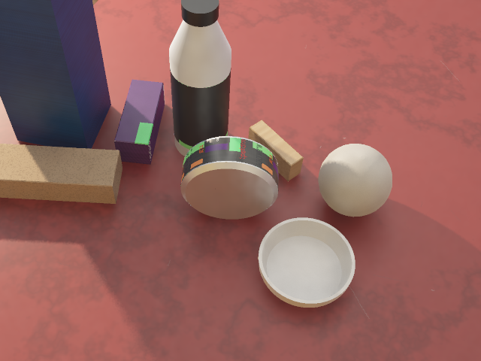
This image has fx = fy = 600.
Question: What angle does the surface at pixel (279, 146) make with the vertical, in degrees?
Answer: 90°

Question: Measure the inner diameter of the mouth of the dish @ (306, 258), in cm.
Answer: 7.7 cm

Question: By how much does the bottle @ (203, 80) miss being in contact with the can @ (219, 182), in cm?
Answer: 3.4 cm

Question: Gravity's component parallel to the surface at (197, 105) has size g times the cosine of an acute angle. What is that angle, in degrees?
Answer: 0°

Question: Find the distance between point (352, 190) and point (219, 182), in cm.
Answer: 11.5 cm

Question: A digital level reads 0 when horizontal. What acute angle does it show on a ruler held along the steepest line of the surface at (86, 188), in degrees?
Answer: 88°

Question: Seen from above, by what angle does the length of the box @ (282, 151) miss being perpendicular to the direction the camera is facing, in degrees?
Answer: 50°

